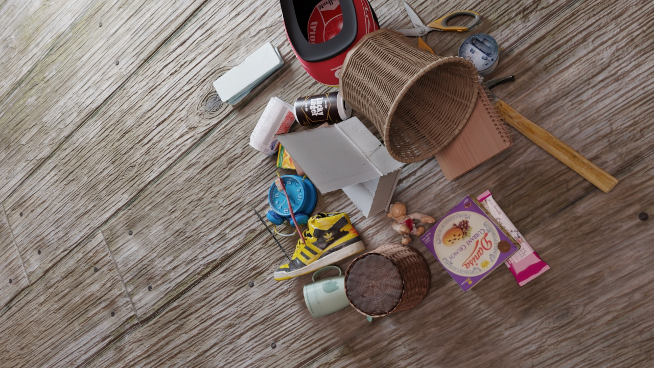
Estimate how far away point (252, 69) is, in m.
1.211
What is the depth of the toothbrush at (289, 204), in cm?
109.7
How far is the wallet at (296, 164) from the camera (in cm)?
112.2
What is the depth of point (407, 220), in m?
1.000
